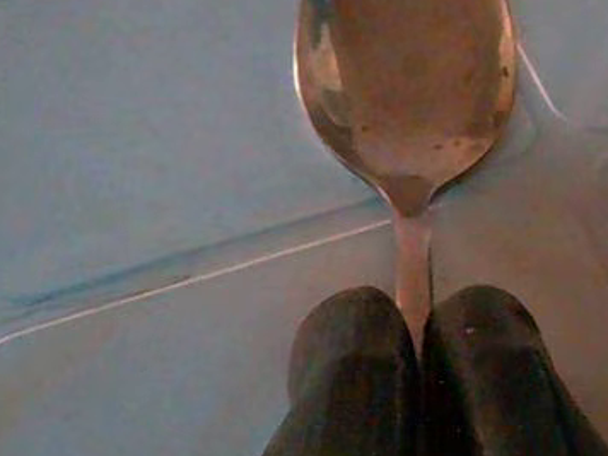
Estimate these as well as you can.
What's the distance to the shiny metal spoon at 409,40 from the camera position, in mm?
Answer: about 126 mm
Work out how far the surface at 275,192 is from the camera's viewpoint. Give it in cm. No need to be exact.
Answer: about 12 cm
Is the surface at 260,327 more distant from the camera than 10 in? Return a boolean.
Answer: false
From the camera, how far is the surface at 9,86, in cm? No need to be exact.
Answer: about 13 cm
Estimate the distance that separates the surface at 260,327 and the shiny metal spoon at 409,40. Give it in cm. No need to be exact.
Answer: about 6 cm
